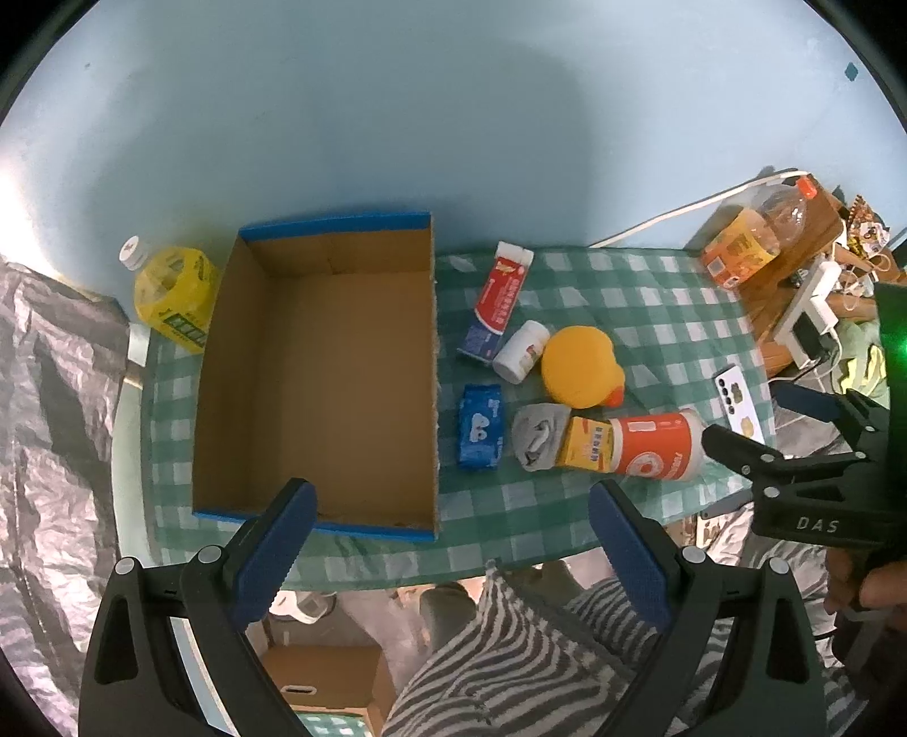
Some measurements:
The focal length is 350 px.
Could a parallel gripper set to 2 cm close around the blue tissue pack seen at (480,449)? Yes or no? No.
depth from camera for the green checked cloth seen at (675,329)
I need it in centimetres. 40.4 cm.
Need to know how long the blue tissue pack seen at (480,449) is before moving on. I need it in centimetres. 8.5 cm.
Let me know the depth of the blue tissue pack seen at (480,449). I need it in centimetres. 33.9 cm.
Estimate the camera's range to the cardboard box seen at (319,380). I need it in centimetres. 36.3 cm.
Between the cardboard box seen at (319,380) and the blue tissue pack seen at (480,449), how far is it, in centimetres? 18.8 cm.
